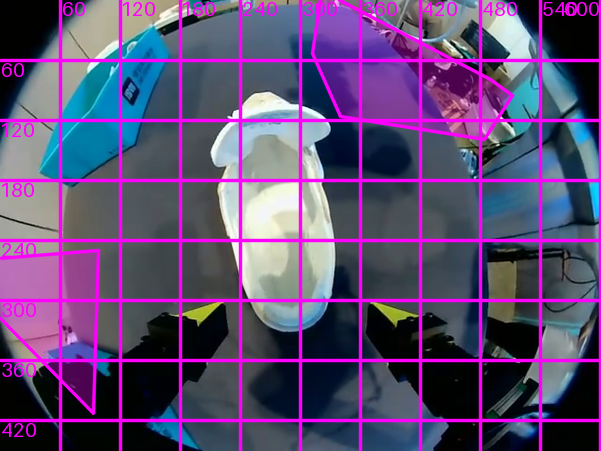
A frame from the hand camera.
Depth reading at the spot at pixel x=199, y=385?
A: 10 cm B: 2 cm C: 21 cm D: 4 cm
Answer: C
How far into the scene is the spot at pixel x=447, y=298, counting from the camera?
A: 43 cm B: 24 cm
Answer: B
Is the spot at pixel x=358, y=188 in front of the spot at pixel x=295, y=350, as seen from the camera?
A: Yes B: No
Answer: B
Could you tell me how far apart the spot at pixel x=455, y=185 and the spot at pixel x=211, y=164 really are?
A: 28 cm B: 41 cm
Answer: B
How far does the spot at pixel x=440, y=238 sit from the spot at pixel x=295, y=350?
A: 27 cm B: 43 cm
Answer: A
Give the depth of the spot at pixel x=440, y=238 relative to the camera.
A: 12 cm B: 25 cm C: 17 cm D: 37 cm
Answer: B
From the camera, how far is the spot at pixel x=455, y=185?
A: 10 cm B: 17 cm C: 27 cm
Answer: C
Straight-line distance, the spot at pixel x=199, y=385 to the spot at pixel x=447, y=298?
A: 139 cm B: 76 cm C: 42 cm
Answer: C
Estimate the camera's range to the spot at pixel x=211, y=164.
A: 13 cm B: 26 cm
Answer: B
